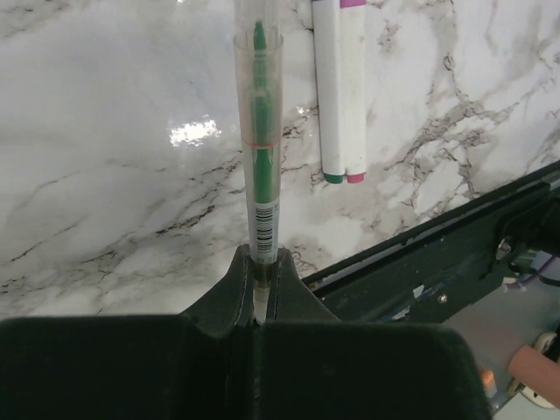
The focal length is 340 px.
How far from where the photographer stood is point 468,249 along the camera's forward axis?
351 mm

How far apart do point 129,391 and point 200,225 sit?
0.474 feet

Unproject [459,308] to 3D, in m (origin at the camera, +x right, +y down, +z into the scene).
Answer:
(0.206, 0.109, 0.394)

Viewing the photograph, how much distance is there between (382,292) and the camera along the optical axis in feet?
0.960

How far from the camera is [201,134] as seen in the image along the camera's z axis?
0.503ft

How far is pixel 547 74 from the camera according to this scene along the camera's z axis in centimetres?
29.7

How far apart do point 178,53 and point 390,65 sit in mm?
123

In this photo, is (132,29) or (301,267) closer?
(132,29)

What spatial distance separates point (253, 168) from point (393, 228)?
0.180m

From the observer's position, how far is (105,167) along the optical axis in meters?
0.137

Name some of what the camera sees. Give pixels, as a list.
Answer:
- clear pen [259, 131]

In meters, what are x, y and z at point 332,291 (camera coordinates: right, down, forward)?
(0.037, 0.058, 0.255)

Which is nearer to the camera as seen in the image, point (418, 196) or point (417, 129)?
point (417, 129)

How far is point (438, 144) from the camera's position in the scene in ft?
0.827

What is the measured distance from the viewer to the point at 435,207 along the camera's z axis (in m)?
0.284

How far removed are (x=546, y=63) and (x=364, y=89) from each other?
22.2 centimetres

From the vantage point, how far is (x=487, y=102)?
265 millimetres

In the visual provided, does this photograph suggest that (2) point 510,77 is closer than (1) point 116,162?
No
